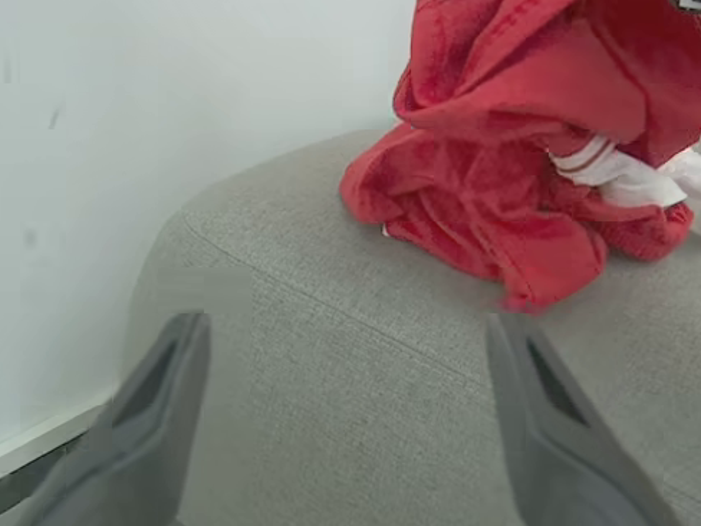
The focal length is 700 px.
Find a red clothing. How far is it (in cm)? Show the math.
Location: (562, 58)
Opposite edges: (412, 33), (687, 147)
Size in the image = √((687 − 412)² + (147 − 33)²) = 298 px
True size ≈ 15.6 cm
Distance from the camera = focal length × true size / size in the image = 700 × 15.6 / 298 = 36.6 cm
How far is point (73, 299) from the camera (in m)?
0.593
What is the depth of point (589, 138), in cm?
35.0
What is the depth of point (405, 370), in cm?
37.6
